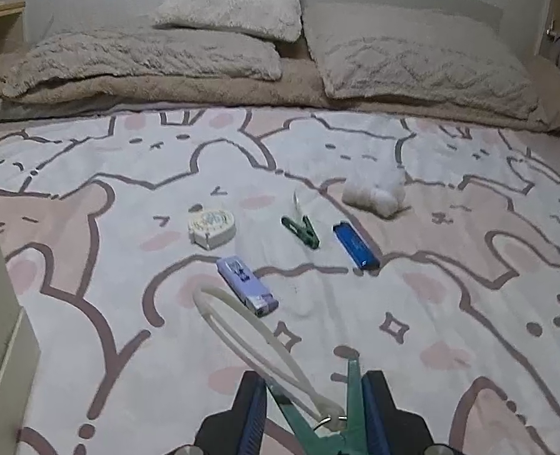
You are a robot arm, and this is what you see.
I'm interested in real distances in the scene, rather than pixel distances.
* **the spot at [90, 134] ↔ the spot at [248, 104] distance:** 35.5 centimetres.
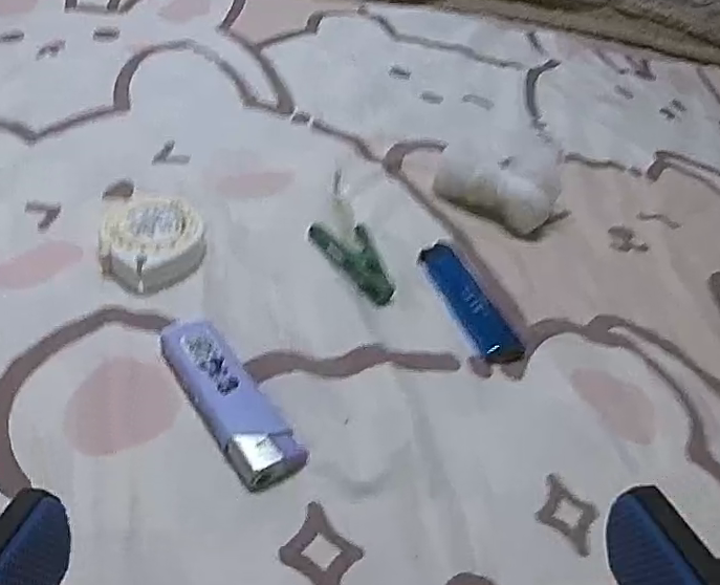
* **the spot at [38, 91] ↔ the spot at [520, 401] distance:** 37.8 centimetres.
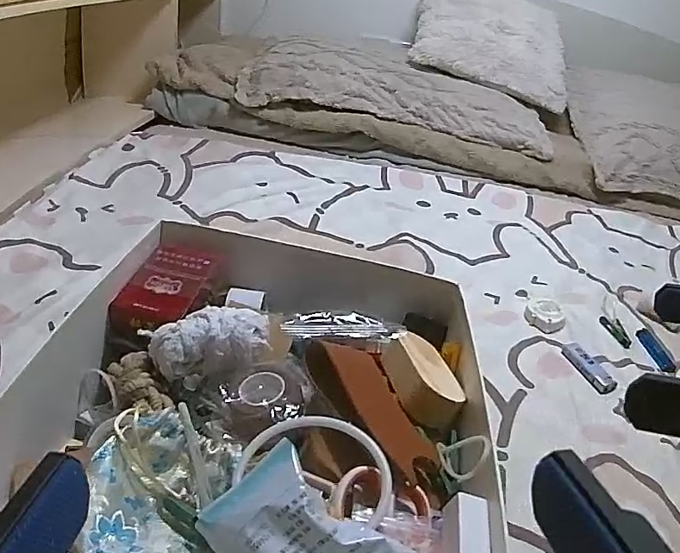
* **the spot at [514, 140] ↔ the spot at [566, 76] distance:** 39.2 centimetres.
